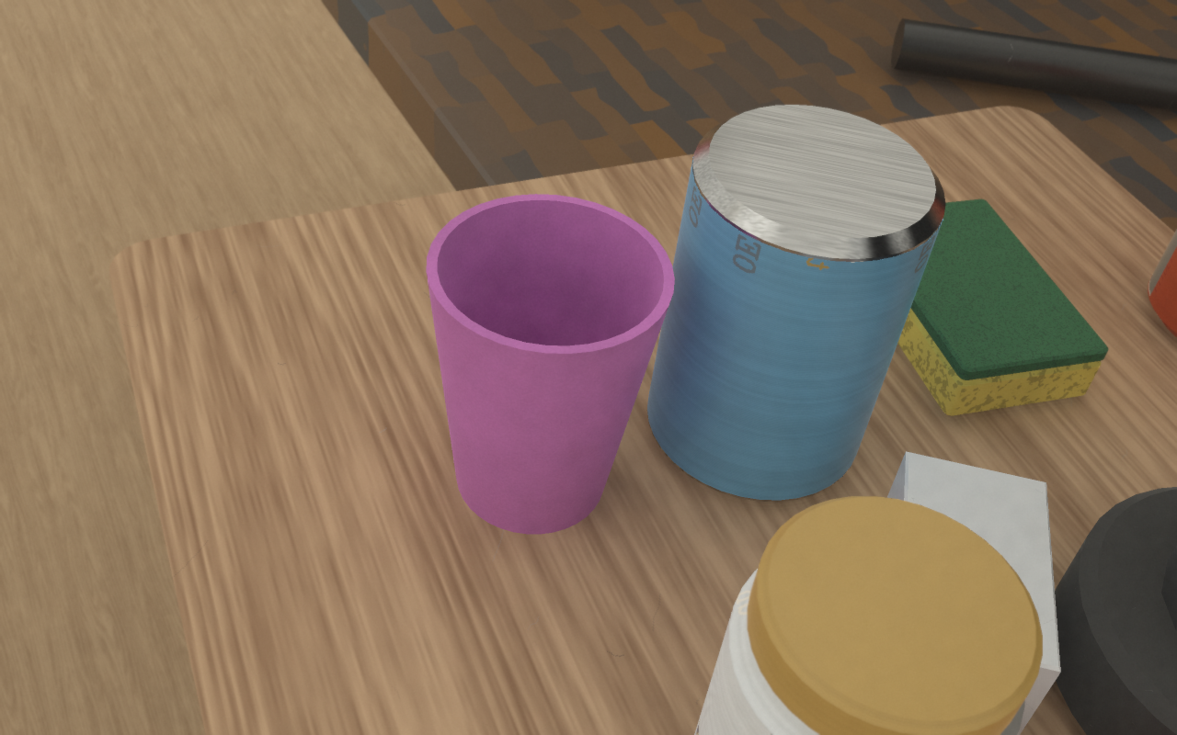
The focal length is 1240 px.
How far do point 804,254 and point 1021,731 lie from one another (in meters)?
0.148

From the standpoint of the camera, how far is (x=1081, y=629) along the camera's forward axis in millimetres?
353

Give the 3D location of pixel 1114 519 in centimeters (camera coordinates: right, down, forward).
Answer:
(15.8, 4.6, 37.3)

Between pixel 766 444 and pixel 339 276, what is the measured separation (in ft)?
0.596

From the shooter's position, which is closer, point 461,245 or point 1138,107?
point 461,245

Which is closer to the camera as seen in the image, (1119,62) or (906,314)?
(906,314)

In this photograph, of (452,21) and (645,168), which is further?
(452,21)

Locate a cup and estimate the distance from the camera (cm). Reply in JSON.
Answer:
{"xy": [535, 396], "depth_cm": 33.7}

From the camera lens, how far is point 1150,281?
0.504m

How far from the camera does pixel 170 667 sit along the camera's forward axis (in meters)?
1.345

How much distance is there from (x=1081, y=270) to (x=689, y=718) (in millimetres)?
283

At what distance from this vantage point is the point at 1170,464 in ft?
1.451

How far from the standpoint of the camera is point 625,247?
370 millimetres

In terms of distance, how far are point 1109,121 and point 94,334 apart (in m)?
1.432

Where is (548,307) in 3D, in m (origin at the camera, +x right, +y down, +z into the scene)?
(-0.013, -0.019, 0.394)

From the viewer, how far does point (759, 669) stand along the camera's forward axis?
0.836ft

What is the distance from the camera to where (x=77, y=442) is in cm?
155.8

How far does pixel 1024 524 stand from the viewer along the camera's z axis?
0.365 m
